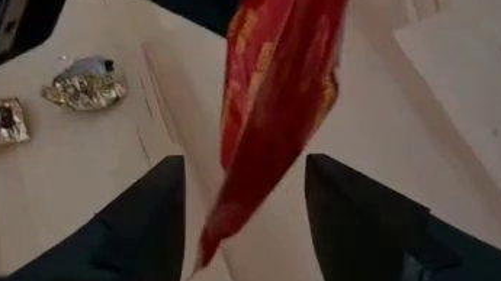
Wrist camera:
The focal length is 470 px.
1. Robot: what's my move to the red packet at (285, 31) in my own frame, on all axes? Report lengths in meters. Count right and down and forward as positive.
0.007, -0.036, -0.009
